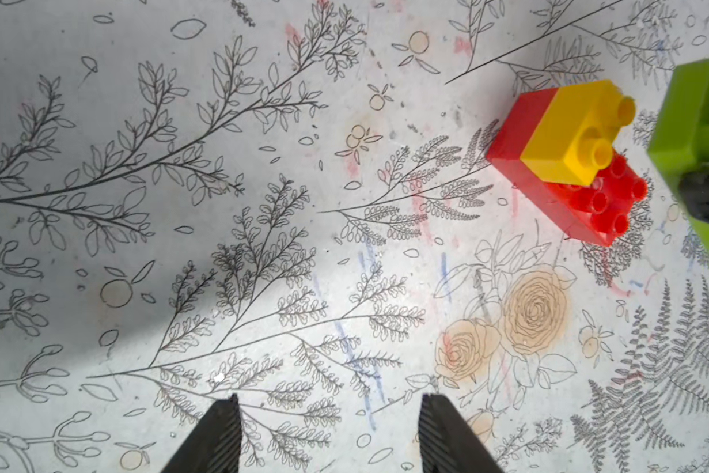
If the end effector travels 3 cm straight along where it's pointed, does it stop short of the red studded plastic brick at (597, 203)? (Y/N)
Y.
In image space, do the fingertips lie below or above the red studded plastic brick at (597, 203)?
Below.
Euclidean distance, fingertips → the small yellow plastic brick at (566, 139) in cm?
11
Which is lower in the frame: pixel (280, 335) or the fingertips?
The fingertips.
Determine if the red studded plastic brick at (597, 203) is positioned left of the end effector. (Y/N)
N.
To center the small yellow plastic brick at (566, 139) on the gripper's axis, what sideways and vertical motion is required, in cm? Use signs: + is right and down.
8, -4
